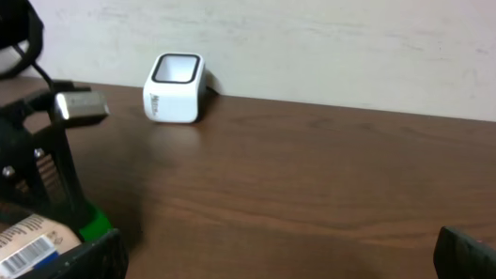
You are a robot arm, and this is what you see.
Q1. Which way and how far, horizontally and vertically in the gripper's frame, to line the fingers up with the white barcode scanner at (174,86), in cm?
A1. 16.6 centimetres left; 4.5 centimetres down

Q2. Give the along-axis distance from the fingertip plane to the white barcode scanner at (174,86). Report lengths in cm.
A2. 40.5 centimetres

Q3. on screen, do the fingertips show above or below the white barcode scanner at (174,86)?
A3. below

